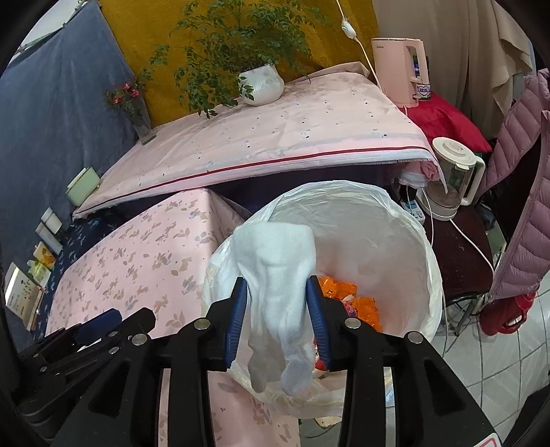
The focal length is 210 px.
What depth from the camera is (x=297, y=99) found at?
1.902ft

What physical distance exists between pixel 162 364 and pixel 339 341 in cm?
7.0

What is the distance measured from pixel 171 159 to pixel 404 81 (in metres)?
0.747

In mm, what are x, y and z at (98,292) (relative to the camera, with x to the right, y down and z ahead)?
(-360, 123, 307)

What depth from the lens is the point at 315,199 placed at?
28.0 centimetres

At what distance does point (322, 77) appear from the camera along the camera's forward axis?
698 millimetres

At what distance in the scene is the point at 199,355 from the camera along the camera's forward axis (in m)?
0.062

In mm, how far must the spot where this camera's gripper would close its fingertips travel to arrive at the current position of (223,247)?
144

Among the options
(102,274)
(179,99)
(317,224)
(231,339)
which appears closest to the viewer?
(231,339)

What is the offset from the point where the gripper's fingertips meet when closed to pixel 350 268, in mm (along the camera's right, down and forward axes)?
(127, 28, 223)

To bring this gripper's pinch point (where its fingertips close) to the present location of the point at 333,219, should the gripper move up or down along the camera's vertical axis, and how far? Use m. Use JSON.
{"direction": "up", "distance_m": 0.054}

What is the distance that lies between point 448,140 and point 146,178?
818mm

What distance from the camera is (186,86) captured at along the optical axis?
50.2 centimetres

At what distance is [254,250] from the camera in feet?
0.440

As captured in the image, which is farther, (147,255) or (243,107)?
(243,107)

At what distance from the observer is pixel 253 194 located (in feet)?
1.965

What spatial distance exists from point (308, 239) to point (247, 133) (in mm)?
420

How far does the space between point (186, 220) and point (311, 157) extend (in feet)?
0.795

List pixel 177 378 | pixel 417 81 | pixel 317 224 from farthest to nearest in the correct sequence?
1. pixel 417 81
2. pixel 317 224
3. pixel 177 378

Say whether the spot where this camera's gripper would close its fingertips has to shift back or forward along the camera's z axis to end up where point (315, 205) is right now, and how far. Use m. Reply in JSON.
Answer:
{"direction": "forward", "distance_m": 0.157}

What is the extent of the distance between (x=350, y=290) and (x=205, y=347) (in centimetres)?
34.3

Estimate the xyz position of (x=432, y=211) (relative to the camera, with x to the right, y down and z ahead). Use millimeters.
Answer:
(451, -56, 496)

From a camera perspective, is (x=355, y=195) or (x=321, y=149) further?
(x=321, y=149)

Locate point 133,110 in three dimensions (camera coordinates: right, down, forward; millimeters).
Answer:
(-778, -655, 828)

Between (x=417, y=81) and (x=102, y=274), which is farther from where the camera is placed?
(x=417, y=81)

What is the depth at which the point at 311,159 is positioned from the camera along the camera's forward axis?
0.332 m

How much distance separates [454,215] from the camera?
47.2cm
